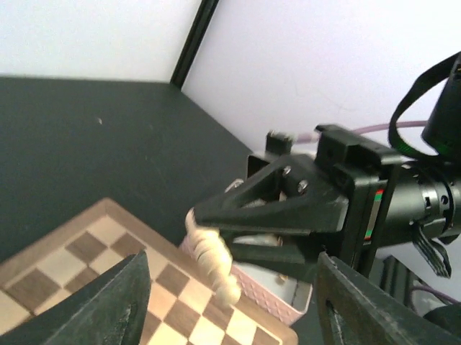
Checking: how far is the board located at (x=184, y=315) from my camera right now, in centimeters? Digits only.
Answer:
28.4
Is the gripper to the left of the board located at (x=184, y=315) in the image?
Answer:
no
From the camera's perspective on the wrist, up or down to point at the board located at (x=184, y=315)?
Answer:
down
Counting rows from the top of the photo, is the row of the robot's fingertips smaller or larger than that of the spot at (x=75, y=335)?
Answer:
smaller
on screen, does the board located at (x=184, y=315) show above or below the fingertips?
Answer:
below
